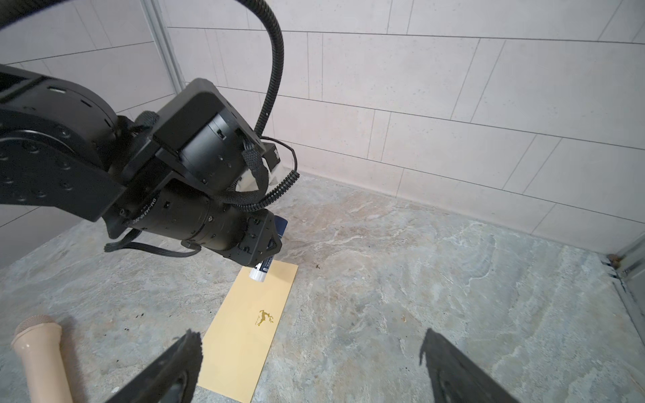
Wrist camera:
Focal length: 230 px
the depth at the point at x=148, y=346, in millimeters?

362 millimeters.

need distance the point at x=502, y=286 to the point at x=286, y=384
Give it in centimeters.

41.7 centimeters.

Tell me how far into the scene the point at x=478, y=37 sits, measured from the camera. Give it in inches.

15.5 inches.

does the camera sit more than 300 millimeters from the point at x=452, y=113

Yep.

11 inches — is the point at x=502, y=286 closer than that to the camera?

Nope.

